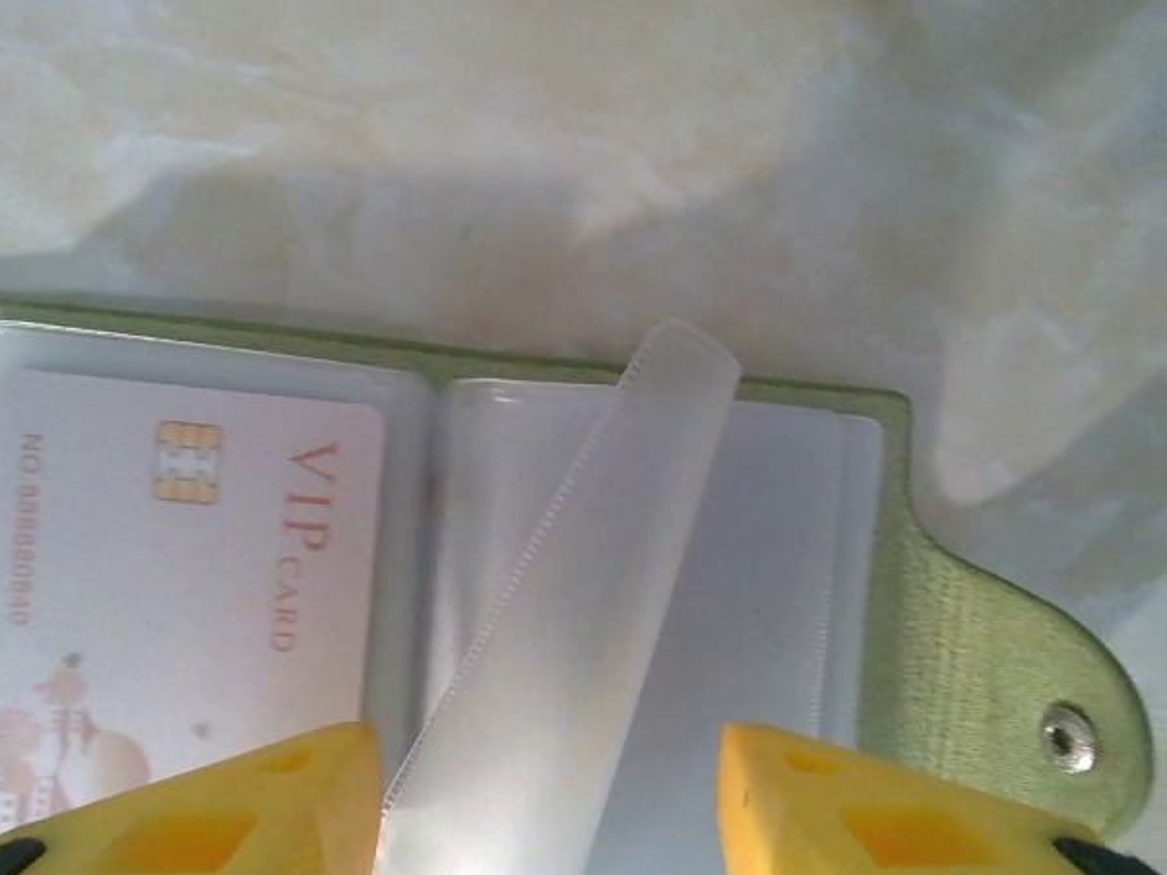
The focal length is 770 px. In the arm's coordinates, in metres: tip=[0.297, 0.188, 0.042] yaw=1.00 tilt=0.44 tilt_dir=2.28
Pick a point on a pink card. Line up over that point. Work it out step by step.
Pink card: pixel (179, 583)
Going straight down, the gripper lands at: (530, 698)
Offset right in the picture ~ -0.051 m
Offset up in the picture ~ 0.020 m
Picture right, in the arm's axes = (cos(yaw), sin(yaw)) = (cos(1.00), sin(1.00)) = (0.540, 0.841)
Picture up, in the arm's axes = (-sin(yaw), cos(yaw)) = (-0.841, 0.540)
Move = offset right * picture right + offset up * picture up = -0.051 * (0.540, 0.841) + 0.020 * (-0.841, 0.540) = (-0.044, -0.032) m
Goal = tip + move = (0.297, 0.188) + (-0.044, -0.032) = (0.253, 0.156) m
Distance to move = sqrt((-0.044)**2 + (-0.032)**2) = 0.054 m
Lined up to begin with (within 0.02 m)? 0.054 >= 0.02, so no
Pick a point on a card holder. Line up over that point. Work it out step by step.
Card holder: pixel (983, 621)
Going straight down, the gripper lands at: (530, 698)
Offset right in the picture ~ 0.079 m
Offset up in the picture ~ 0.008 m
Picture right, in the arm's axes = (cos(yaw), sin(yaw)) = (cos(1.00), sin(1.00)) = (0.540, 0.841)
Picture up, in the arm's axes = (-sin(yaw), cos(yaw)) = (-0.841, 0.540)
Move = offset right * picture right + offset up * picture up = 0.079 * (0.540, 0.841) + 0.008 * (-0.841, 0.540) = (0.036, 0.071) m
Goal = tip + move = (0.297, 0.188) + (0.036, 0.071) = (0.333, 0.259) m
Distance to move = sqrt(0.036**2 + 0.071**2) = 0.080 m
Lined up to begin with (within 0.02 m)? 0.080 >= 0.02, so no
